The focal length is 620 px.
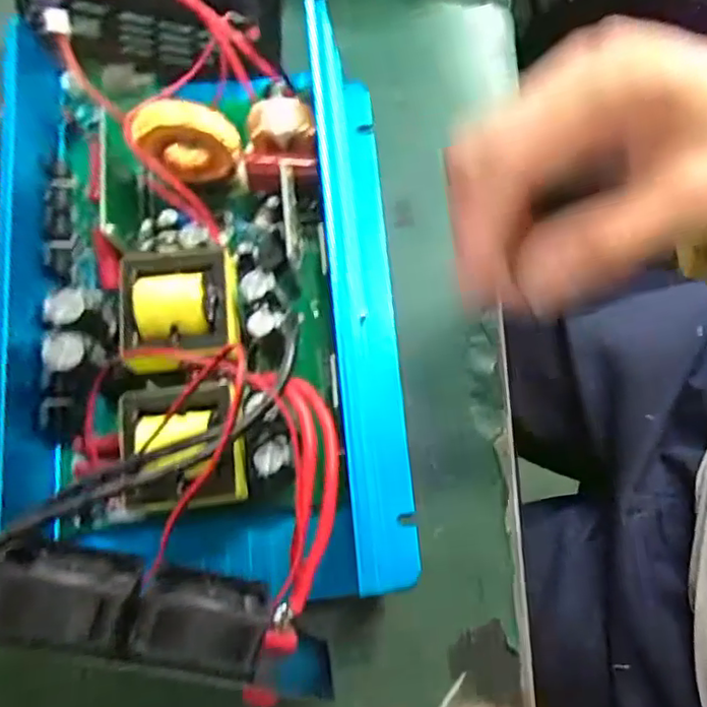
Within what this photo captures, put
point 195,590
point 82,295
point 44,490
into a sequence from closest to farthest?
1. point 195,590
2. point 82,295
3. point 44,490

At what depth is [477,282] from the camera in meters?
0.21

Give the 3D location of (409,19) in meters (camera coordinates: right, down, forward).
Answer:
(0.035, -0.180, 0.369)

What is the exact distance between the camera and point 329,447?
253 millimetres

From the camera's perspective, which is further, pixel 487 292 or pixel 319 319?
pixel 319 319

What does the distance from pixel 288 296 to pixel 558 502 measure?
1.030 feet

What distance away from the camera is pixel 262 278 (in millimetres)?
276

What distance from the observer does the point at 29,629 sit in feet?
0.61

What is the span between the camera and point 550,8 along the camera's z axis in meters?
0.45

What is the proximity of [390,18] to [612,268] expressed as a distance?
0.24m

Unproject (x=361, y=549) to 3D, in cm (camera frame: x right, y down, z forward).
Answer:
(0.5, 8.7, 26.7)

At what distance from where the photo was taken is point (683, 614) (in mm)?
380

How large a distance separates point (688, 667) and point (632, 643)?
0.04 metres

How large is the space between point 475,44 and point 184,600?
1.081 ft

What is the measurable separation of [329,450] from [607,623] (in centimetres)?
27.3

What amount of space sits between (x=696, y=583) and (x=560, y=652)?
0.340 ft

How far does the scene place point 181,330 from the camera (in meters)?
0.27

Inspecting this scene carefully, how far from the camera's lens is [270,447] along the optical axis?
0.25 m

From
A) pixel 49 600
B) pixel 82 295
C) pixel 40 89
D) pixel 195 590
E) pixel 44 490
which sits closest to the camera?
pixel 49 600

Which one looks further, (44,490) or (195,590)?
(44,490)

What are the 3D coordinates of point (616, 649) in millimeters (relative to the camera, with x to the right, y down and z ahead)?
(180, 203, 381)

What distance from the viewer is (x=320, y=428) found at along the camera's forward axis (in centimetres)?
25.5

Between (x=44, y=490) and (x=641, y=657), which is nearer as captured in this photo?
(x=44, y=490)
